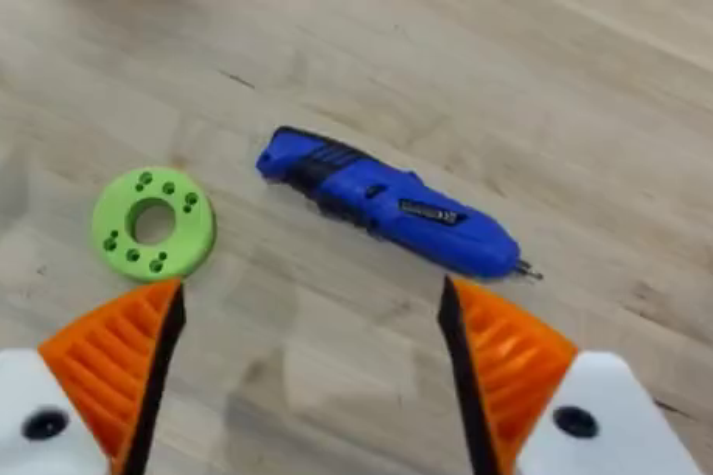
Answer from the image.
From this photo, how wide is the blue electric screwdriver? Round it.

5 cm

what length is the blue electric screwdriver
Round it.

21 cm

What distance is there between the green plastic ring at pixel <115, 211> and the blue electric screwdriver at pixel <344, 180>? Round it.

17 cm

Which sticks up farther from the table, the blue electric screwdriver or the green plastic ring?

The blue electric screwdriver

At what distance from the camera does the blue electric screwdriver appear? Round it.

40 cm

